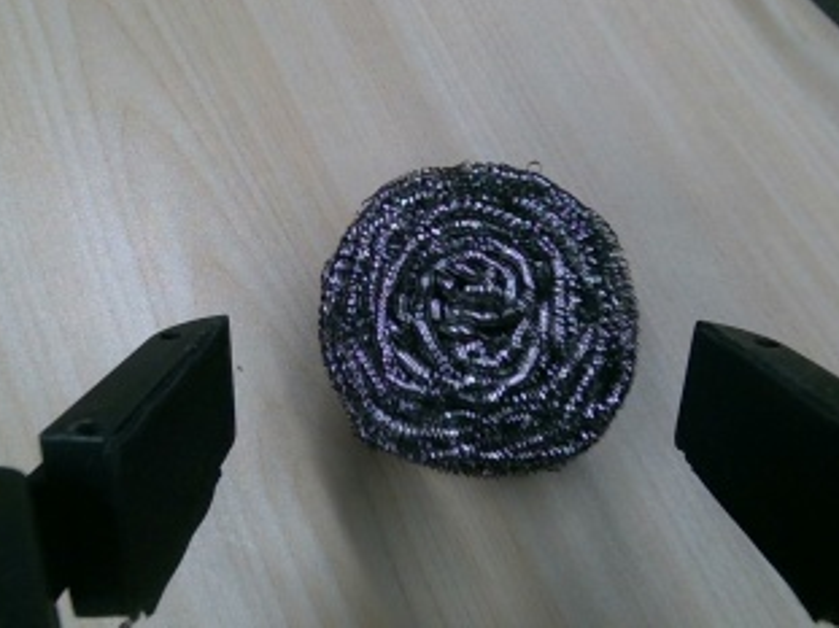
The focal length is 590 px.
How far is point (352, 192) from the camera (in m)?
0.142
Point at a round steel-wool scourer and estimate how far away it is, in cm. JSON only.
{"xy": [481, 303], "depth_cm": 9.8}
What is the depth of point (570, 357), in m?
0.098
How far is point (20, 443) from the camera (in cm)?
13.1
